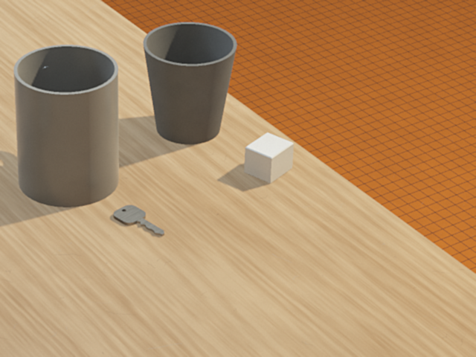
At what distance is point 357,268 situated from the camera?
141.6 cm

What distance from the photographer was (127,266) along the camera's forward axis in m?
1.407

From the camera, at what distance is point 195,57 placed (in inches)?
63.12

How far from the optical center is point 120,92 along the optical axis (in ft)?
5.442

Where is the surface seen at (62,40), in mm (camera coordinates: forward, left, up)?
(1748, 183, 144)

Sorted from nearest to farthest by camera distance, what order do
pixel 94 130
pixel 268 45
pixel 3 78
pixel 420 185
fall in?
pixel 94 130 → pixel 3 78 → pixel 420 185 → pixel 268 45

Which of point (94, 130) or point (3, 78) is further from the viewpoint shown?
point (3, 78)

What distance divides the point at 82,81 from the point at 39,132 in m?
0.087

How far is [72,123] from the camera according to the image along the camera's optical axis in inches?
56.51

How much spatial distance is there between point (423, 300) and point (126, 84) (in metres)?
0.439

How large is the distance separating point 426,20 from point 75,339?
8.873 feet

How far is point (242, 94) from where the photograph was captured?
3.588 m

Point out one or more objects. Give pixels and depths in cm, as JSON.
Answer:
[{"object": "mug", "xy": [67, 125], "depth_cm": 143.6}, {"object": "key", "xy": [135, 217], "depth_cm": 146.5}]

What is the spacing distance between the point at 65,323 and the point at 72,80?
269 millimetres

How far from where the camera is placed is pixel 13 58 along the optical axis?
1.711 metres

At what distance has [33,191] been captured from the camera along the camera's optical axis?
148.3 centimetres

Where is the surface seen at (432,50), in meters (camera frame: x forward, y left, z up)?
(3.789, -0.439, 0.288)

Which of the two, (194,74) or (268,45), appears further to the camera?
(268,45)
